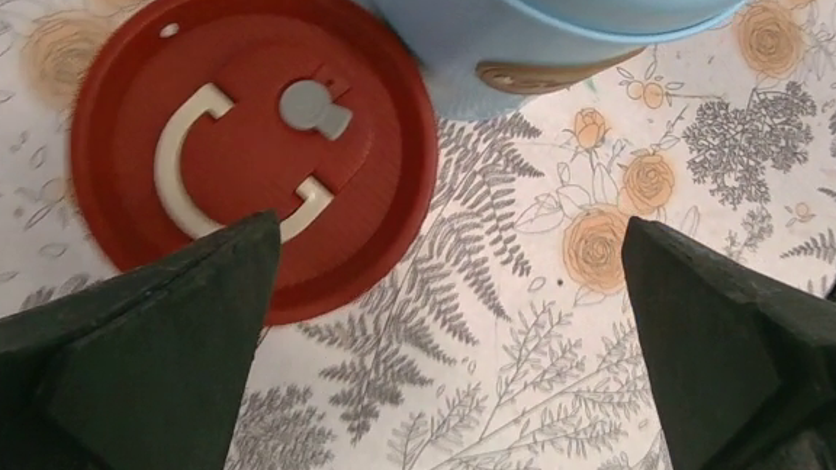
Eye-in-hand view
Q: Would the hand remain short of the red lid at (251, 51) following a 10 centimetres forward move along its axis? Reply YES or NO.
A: NO
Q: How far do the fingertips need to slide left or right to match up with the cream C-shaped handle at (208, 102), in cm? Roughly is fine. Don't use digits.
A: Left by eight centimetres
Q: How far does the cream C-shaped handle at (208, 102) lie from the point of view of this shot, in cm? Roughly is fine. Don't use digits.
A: Twenty centimetres
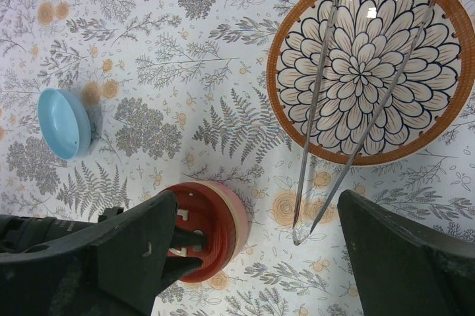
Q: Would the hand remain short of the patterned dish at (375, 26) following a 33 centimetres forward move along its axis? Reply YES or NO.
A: NO
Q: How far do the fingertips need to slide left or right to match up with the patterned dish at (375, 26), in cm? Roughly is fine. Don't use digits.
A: Right by thirteen centimetres
